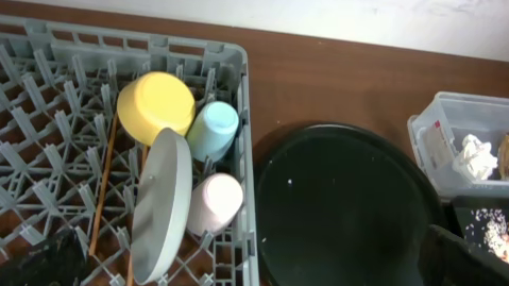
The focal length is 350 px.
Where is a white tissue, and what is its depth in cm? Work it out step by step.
Location: (476, 162)
Edge pixels: (461, 152), (495, 168)
Size in pixels = sqrt((495 - 461)**2 + (168 - 152)**2) = 38 px
Actual size ~ 7.7 cm
Distance from the camera = focal length * actual size / size in pixels = 350 * 7.7 / 38 = 70.9 cm
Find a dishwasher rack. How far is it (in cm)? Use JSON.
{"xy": [22, 165], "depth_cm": 48.8}
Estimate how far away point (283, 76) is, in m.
0.729
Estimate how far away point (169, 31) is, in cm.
72.4
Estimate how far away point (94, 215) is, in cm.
48.6
